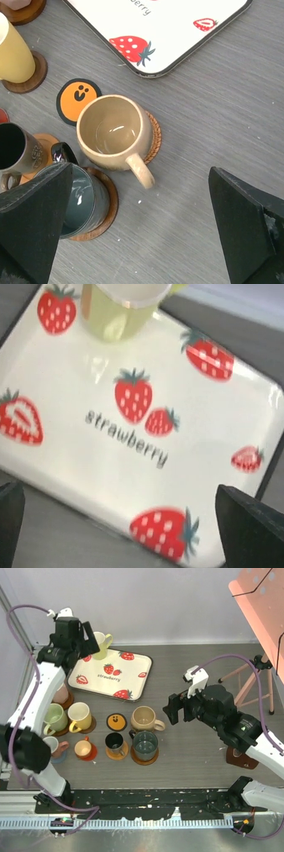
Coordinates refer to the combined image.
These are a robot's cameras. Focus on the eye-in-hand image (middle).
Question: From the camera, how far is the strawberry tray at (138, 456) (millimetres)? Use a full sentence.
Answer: The distance from the camera to the strawberry tray at (138, 456) is 427 millimetres.

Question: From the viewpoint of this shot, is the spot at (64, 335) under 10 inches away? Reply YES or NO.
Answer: NO.

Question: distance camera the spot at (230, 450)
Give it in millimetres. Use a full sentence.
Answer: The depth of the spot at (230, 450) is 460 millimetres.

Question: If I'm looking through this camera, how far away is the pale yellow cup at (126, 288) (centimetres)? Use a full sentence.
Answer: The distance from the camera to the pale yellow cup at (126, 288) is 35.3 centimetres.

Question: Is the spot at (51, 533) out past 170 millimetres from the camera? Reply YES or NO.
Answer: YES.

